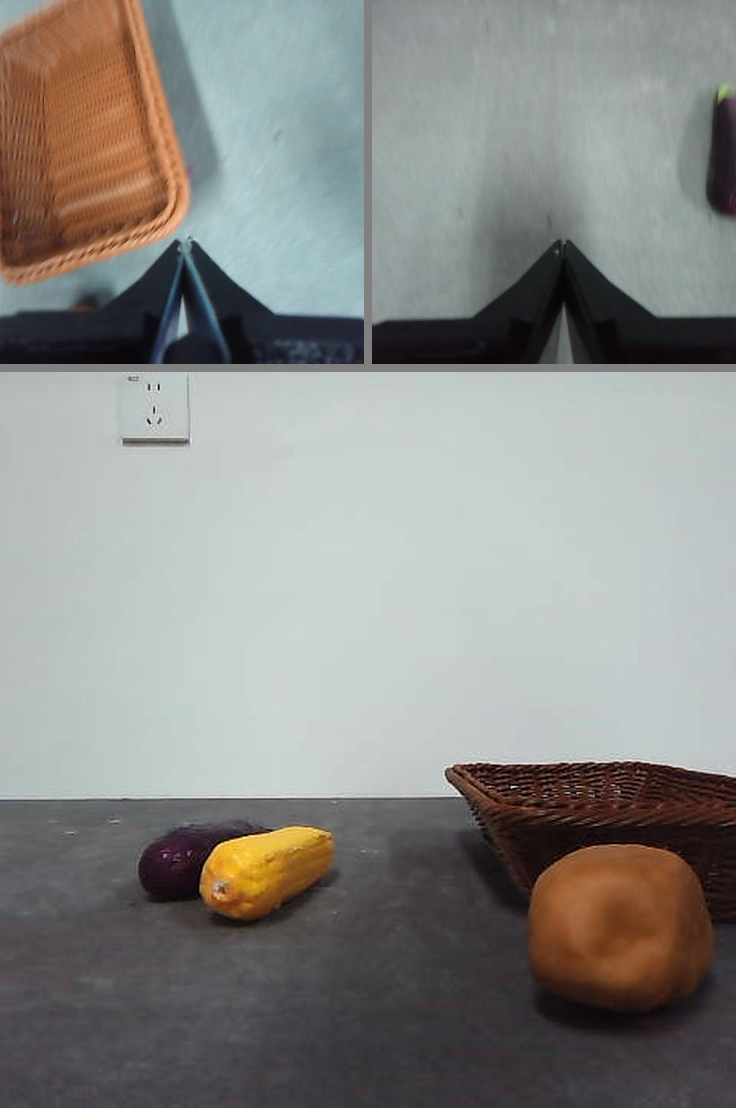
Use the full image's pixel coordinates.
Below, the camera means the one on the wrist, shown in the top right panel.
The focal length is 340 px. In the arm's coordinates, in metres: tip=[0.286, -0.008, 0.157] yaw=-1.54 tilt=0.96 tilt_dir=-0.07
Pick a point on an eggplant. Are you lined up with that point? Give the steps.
Eggplant: pixel (735, 155)
Spot straight below the gripper: (535, 330)
Offset right in the picture ~ 0.182 m
Offset up in the picture ~ 0.152 m
Picture right, in the arm's axes = (cos(yaw), sin(yaw)) = (cos(-1.54), sin(-1.54)) = (0.031, -1.000)
Picture up, in the arm's axes = (-sin(yaw), cos(yaw)) = (1.000, 0.031)
Move = offset right * picture right + offset up * picture up = 0.182 * (0.031, -1.000) + 0.152 * (1.000, 0.031) = (0.158, -0.177) m
Goal = tip + move = (0.286, -0.008) + (0.158, -0.177) = (0.444, -0.185) m
Distance to move = sqrt(0.158**2 + (-0.177)**2) = 0.237 m
Lined up (within 0.02 m)? 0.237 >= 0.02, so no
